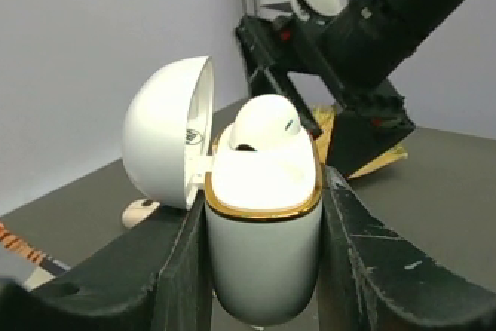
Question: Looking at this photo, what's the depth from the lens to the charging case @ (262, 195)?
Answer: 10.7 cm.

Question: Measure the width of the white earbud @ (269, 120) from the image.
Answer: 1.6 cm.

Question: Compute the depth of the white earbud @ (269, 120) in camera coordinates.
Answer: 12.5 cm.

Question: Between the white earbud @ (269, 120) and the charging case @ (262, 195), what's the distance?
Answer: 2.2 cm.

